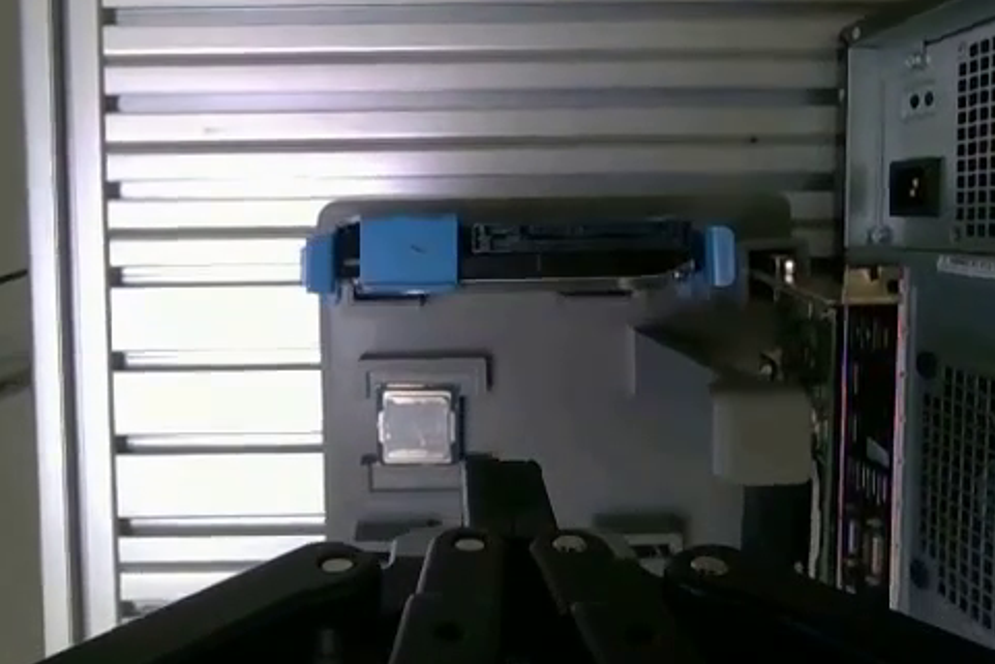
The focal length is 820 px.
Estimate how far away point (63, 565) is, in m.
0.381
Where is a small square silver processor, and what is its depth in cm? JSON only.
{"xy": [416, 418], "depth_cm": 36.2}
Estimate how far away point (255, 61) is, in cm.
37.4
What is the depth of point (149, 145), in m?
0.376
